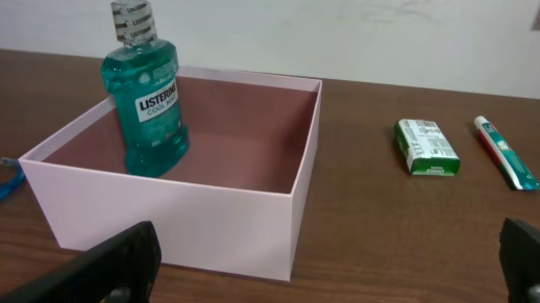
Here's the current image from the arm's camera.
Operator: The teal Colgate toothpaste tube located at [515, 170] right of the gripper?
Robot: Yes.
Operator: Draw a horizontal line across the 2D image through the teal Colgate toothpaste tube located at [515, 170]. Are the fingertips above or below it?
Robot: Below.
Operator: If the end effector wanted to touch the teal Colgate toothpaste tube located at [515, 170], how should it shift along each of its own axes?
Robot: Right 9.0 inches / down 6.0 inches / forward 10.5 inches.
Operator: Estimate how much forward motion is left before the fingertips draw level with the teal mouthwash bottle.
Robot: 8.4 inches.
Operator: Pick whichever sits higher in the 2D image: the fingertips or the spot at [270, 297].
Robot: The fingertips.
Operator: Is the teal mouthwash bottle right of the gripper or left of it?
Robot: Left.
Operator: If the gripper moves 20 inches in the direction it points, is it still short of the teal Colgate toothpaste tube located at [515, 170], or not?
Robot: No.
